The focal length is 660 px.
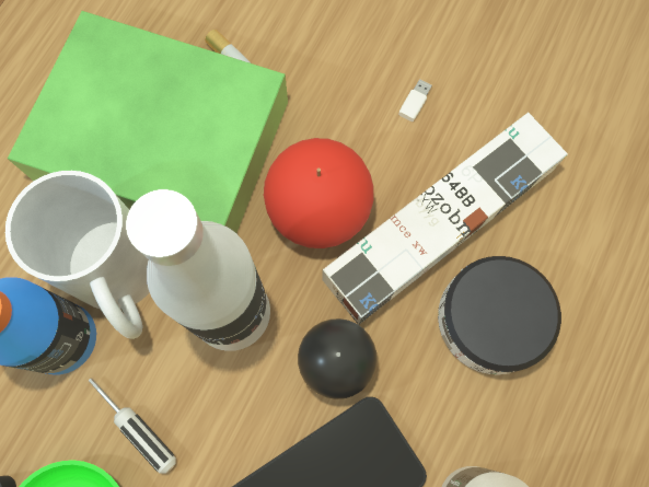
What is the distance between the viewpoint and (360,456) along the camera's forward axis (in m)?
0.469

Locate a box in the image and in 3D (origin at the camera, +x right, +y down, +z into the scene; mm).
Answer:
[154,118], at (-127, -94, 495)

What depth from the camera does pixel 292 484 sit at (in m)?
0.464

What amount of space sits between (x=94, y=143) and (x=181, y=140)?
6.4 centimetres

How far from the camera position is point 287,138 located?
0.543 metres

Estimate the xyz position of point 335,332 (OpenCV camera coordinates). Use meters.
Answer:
(0.008, 0.061, 0.449)

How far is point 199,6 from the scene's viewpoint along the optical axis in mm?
576

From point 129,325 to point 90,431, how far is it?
0.355ft

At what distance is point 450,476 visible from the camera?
18.42 inches

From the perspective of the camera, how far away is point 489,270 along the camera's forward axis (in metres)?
0.479

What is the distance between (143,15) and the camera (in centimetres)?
57.3

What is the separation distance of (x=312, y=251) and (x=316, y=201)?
0.075 m

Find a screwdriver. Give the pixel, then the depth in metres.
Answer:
(140, 436), 0.465 metres

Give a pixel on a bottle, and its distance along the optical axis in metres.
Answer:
[23,326], 0.397 metres

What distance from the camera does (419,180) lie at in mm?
535

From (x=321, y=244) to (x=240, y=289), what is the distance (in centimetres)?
12.4

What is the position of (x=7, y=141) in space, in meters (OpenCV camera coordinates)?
(-0.260, -0.084, 0.541)
